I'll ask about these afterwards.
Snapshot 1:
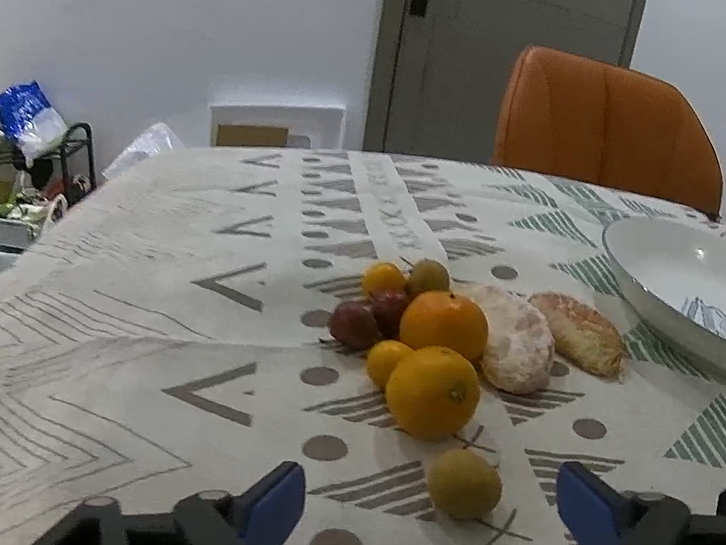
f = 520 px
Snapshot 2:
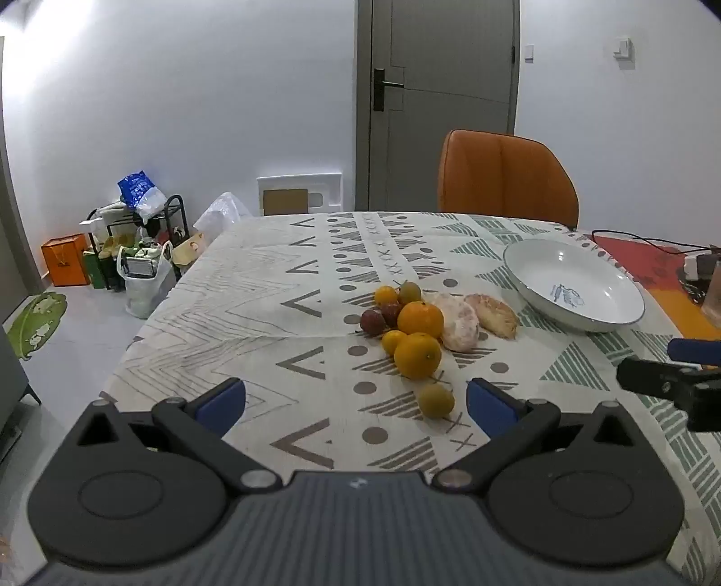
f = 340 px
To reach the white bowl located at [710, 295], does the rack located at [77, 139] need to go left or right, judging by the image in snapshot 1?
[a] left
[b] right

[b]

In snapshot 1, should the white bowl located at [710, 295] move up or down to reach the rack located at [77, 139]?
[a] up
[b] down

[a]

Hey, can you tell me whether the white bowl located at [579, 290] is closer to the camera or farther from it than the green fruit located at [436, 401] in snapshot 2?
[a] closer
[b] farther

[b]

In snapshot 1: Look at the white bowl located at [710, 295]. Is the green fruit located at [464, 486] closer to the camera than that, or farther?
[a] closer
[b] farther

[a]

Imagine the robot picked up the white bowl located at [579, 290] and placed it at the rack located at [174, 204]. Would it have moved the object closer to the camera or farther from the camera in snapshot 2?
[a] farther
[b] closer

[a]

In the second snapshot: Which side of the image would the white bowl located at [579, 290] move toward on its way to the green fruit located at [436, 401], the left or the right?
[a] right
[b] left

[b]

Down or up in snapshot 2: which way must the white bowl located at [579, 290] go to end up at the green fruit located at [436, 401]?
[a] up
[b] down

[b]

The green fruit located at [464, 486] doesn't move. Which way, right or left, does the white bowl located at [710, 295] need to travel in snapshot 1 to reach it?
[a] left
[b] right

[a]

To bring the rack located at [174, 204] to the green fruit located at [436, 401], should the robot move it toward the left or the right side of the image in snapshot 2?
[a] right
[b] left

[a]

